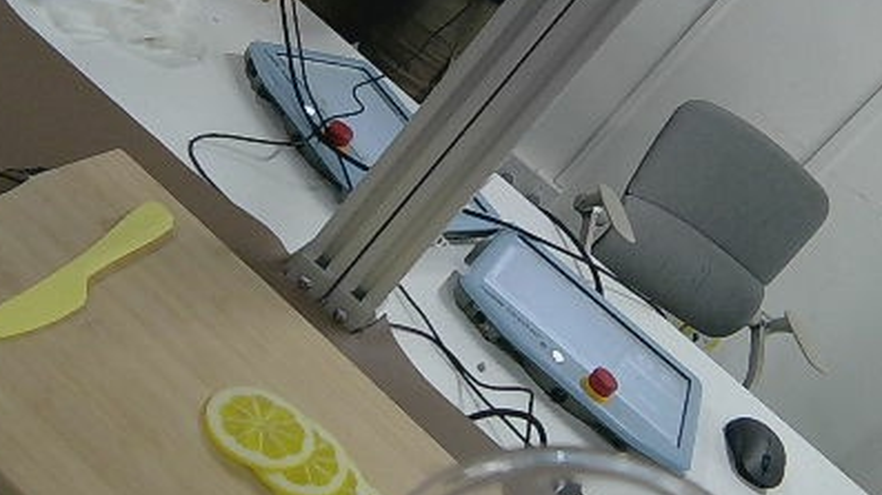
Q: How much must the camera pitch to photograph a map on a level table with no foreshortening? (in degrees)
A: 69
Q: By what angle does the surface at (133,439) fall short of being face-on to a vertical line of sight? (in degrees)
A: 5
